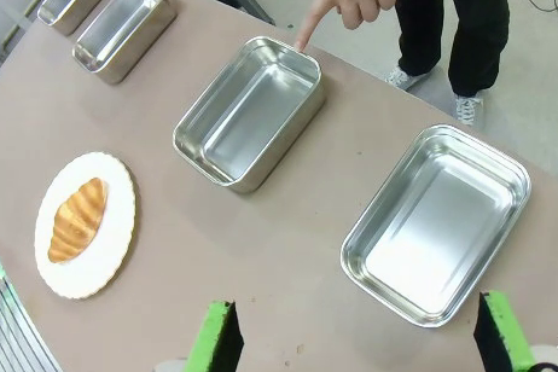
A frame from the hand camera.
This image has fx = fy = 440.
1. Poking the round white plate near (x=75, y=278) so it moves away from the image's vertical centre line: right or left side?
right
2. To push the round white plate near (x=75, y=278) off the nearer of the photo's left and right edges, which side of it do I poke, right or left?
right
